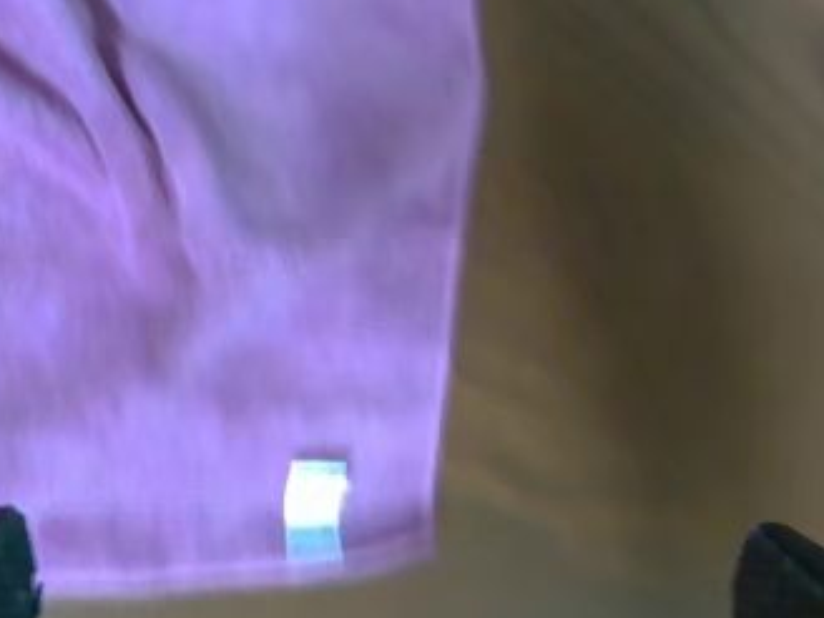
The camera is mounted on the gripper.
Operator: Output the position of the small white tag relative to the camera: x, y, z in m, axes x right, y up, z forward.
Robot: (-0.023, -0.072, 0.306)
